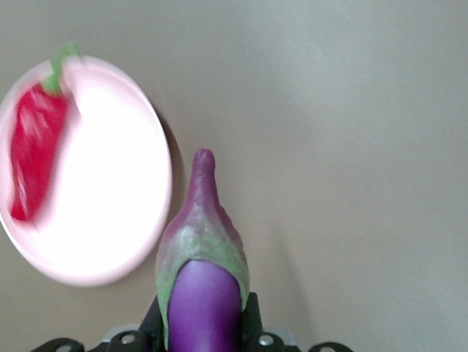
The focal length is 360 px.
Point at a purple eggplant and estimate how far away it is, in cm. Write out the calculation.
Pixel: (201, 265)
Edge pixels: (156, 278), (248, 278)
Apparent span = 248 − 156 = 92 px
Real span ≈ 3.5 cm
Distance = focal length × real span ÷ apparent span = 360 × 3.5 ÷ 92 = 13.7 cm
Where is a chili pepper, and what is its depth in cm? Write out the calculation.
Pixel: (42, 108)
Edge pixels: (16, 218), (53, 60)
Apparent span = √((53 − 16)² + (218 − 60)²) = 162 px
Real span ≈ 15.4 cm
Distance = focal length × real span ÷ apparent span = 360 × 15.4 ÷ 162 = 34.2 cm
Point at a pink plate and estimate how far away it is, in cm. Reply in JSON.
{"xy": [99, 224], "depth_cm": 34.0}
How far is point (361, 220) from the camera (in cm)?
27.7
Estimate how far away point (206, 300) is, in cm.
12.4
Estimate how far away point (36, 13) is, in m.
0.355
